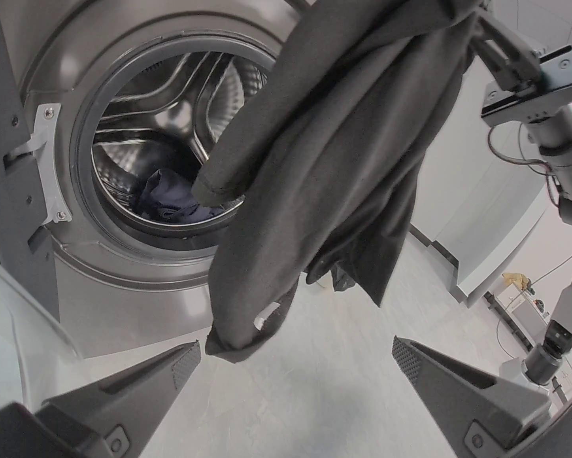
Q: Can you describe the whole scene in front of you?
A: A front-loading machine stands open, with a dark blue cloth lying in its metal drum. Another robotic gripper at the upper right holds up a dark grey garment in front of the opening. The floor is pale, and your own open gripper jaws show at the bottom of the view.
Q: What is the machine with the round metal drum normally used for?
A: It is normally used for washing clothes and other laundry.
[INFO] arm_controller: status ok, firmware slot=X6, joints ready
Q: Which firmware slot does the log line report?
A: Slot X6
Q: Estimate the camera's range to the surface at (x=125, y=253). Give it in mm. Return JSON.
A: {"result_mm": 242}
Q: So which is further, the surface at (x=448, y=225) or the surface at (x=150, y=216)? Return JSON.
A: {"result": "surface at (x=448, y=225)"}
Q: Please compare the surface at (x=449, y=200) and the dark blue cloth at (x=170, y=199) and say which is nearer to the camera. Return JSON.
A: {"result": "dark blue cloth at (x=170, y=199)"}
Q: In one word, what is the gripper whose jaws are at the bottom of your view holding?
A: Nothing
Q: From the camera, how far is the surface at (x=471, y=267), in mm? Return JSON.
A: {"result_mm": 1402}
